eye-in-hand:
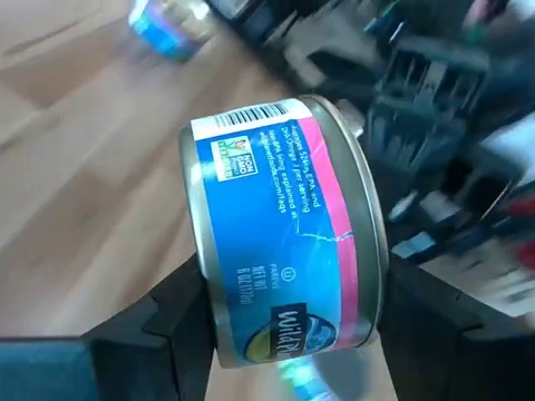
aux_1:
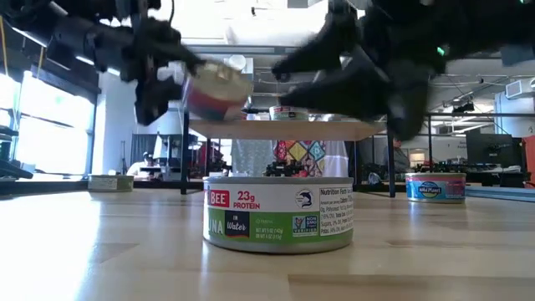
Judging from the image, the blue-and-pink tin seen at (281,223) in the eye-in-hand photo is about seven centimetres long.
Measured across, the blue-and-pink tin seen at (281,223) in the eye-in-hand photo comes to four centimetres.
